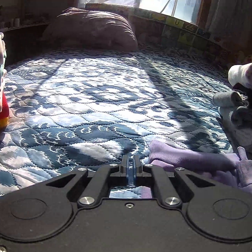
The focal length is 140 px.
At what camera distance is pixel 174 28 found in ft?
3.897

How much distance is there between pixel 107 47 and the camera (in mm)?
885

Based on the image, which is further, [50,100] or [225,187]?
[50,100]

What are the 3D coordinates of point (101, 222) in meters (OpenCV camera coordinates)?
(-0.010, 0.039, 0.048)

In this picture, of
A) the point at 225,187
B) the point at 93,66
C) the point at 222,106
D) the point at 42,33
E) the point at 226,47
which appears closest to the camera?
the point at 225,187

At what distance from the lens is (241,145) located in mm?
278

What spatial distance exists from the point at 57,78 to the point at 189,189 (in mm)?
470

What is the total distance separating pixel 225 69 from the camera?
1336 mm

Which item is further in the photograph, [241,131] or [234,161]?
[241,131]

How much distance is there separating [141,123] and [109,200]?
9.09 inches

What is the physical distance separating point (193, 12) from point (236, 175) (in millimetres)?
1728

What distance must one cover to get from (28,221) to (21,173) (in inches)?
6.10

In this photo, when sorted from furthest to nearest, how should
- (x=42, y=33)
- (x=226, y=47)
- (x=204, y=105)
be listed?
(x=226, y=47) → (x=42, y=33) → (x=204, y=105)

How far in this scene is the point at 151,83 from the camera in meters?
0.488

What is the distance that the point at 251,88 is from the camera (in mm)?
258

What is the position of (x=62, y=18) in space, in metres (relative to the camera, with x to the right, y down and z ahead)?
(-0.450, -0.748, 0.724)

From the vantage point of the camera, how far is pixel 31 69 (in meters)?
0.459

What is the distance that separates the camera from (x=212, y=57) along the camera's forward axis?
1.329 m

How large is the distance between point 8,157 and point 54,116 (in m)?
0.126

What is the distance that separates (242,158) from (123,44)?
0.966m

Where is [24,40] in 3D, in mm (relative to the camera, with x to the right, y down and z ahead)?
(-904, -751, 866)

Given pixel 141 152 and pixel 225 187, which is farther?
pixel 141 152

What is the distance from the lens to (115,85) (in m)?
0.417
